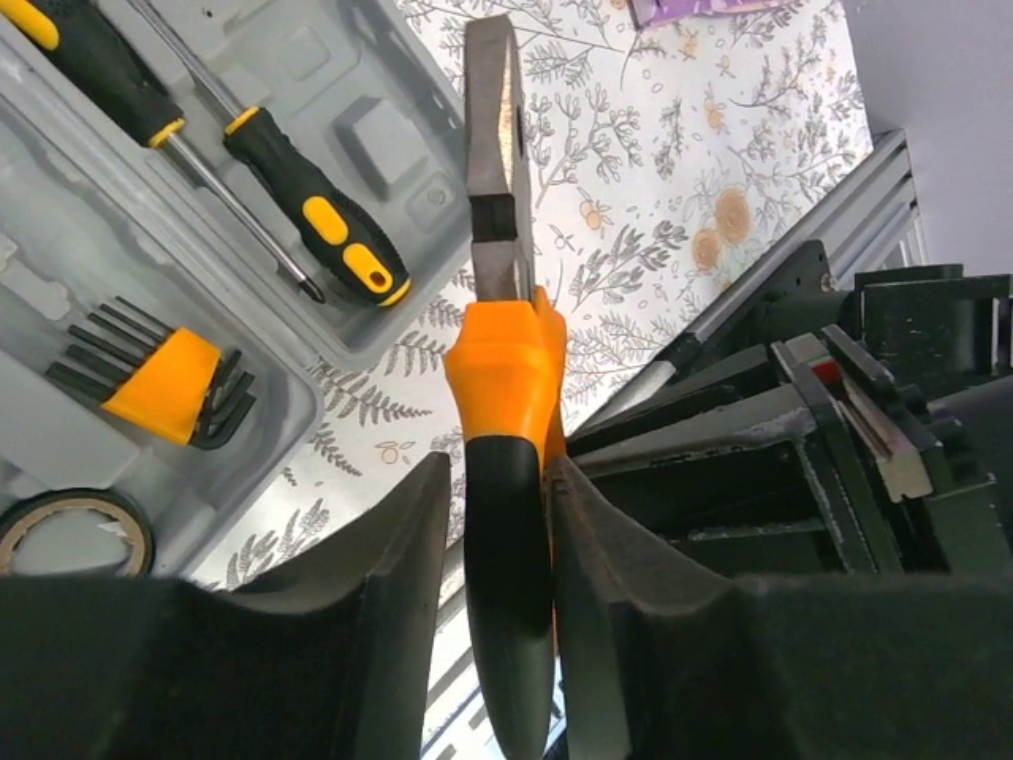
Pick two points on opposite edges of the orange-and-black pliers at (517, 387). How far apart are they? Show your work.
Real size ~ 2.2 cm
Edge pixels: (451, 387), (559, 388)
Apparent size = sqrt((559 - 451)**2 + (388 - 387)**2) = 108 px
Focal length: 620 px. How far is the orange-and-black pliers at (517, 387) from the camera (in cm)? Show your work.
Depth = focal length * real size / apparent size = 620 * 2.2 / 108 = 12.6 cm
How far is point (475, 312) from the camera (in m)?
0.13
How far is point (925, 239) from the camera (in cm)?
63.3
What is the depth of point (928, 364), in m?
0.33
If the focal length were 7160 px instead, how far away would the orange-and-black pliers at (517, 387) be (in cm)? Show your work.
Depth = focal length * real size / apparent size = 7160 * 2.2 / 108 = 145.9 cm
